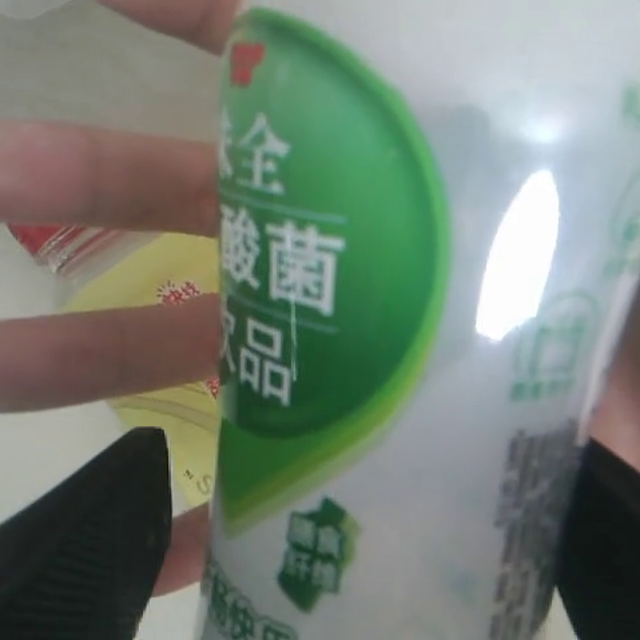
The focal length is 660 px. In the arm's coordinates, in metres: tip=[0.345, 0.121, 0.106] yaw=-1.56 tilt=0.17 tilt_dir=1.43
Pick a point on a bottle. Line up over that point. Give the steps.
Bottle: at (376, 205)
Where the gripper would land: (363, 478)
Error right in the image: about 0.004 m
Error up in the image: about 0.056 m
Image right, in the arm's axes = (cos(yaw), sin(yaw)) = (cos(-1.56), sin(-1.56)) = (0.011, -1.000)
Image up, in the arm's axes = (-sin(yaw), cos(yaw)) = (1.000, 0.011)
Move = error right * image right + error up * image up = 0.004 * (0.011, -1.000) + 0.056 * (1.000, 0.011) = (0.056, -0.003) m
New position = tip + move = (0.345, 0.121) + (0.056, -0.003) = (0.401, 0.118) m
Distance to move = sqrt(0.056^2 + (-0.003)^2) = 0.056 m
Lined up before moving (within 0.02 m)? 0.056 >= 0.02, so no
